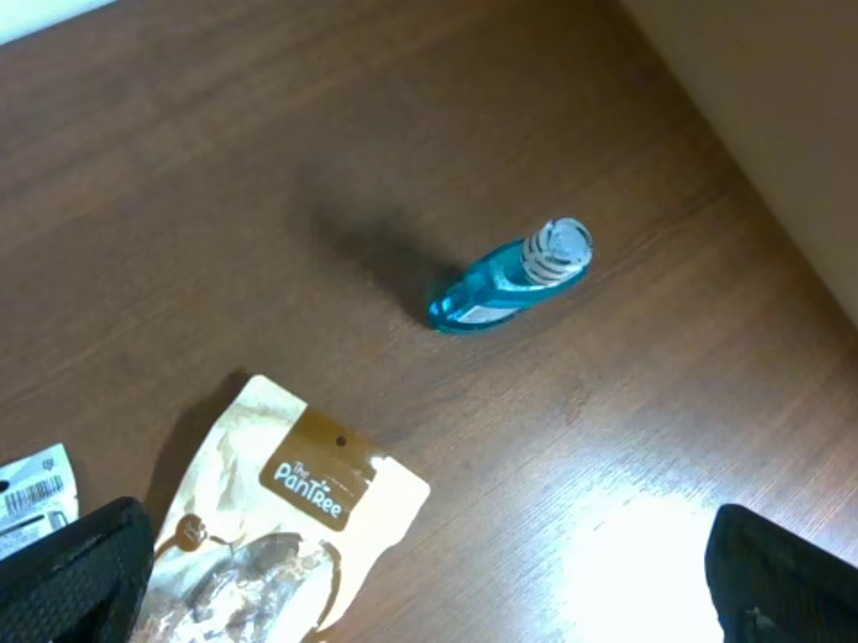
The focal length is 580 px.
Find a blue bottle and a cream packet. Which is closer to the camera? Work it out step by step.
Blue bottle: at (533, 267), depth ≈ 32.9 cm
Cream packet: at (295, 502), depth ≈ 38.7 cm
Depths: 32.9 < 38.7
Answer: blue bottle
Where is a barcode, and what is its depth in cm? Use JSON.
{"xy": [49, 488], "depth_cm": 37.6}
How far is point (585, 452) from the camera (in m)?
0.480
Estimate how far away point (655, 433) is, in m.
0.498
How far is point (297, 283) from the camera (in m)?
0.454
